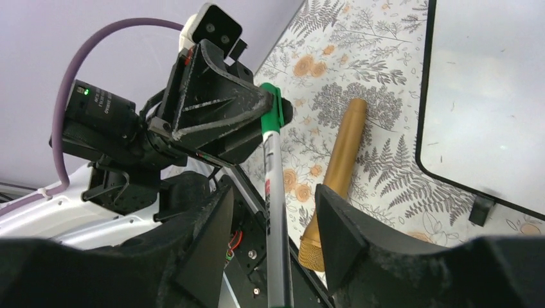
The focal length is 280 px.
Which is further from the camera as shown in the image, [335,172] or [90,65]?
[90,65]

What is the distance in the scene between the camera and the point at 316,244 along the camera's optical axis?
1.091ft

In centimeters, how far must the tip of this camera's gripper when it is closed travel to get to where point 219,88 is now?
10.1

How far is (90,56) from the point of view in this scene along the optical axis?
0.526 m

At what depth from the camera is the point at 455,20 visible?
20.9 centimetres

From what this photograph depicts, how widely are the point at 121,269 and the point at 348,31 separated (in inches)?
20.02

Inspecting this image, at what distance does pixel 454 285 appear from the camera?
3.7cm

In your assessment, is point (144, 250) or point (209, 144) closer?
point (144, 250)

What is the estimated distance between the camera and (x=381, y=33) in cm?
42.3

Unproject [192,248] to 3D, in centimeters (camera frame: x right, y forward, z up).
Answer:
(-2.2, 7.4, -2.4)

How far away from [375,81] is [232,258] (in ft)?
1.204

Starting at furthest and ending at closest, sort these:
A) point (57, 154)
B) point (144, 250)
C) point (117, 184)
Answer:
point (117, 184) → point (57, 154) → point (144, 250)

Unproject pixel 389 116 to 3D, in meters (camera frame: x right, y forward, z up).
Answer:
(0.153, 0.371, 0.055)

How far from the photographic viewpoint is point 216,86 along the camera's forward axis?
8.38 inches

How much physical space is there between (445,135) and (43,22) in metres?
0.627

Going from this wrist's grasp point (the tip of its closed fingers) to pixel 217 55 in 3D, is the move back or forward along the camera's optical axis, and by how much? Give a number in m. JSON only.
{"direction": "forward", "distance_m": 0.085}

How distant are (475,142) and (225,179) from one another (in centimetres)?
42.5

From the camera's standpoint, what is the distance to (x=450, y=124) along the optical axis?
251mm

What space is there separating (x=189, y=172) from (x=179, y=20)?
0.339 m

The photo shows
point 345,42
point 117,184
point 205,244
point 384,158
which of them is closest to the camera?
point 205,244

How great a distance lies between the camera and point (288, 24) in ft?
2.014

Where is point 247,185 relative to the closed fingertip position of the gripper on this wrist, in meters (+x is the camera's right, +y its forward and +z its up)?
(-0.050, 0.373, -0.034)

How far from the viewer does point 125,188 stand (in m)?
0.300

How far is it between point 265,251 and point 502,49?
370 mm

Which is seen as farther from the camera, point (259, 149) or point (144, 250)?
point (259, 149)

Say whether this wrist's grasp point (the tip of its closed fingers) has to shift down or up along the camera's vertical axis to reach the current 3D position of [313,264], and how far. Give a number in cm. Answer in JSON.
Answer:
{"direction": "down", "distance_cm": 11.0}

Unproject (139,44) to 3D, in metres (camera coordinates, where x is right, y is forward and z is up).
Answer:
(-0.273, 0.554, 0.227)
